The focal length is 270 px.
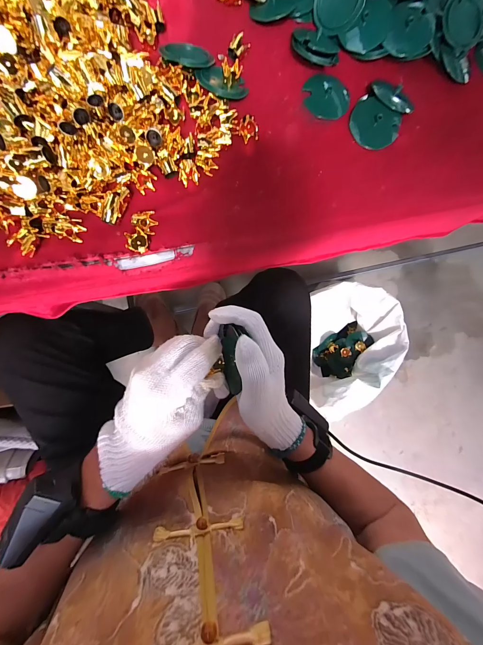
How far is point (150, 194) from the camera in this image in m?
0.353

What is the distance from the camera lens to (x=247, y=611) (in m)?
0.200

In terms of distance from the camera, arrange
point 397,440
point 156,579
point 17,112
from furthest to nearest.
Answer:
point 397,440
point 17,112
point 156,579

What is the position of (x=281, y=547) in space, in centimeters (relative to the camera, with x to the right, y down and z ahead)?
(3.3, 18.2, 23.4)

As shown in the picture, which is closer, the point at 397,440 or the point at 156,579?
the point at 156,579

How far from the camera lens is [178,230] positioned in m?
0.363

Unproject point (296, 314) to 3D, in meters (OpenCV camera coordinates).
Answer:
(0.107, -0.021, 0.516)

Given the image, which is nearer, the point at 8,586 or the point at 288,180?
the point at 8,586

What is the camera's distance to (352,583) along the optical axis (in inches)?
8.77

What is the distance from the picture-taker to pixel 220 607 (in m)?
0.202

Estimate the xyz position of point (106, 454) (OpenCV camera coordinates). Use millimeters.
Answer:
(-128, 123, 264)

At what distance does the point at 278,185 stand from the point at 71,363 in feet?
1.473

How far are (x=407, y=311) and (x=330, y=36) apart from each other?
1.094 m

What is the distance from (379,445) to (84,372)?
113.0 centimetres

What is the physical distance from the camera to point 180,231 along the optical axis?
363mm

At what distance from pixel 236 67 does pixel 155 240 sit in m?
0.277

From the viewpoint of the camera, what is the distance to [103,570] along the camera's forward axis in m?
0.234

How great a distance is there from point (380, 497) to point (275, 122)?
21.24 inches

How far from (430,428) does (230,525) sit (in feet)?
4.170

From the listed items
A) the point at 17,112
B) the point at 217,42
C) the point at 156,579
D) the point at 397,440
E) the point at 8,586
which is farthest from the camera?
the point at 397,440

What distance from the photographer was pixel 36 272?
329mm

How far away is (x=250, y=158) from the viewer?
373 millimetres

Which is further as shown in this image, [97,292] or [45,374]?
[45,374]
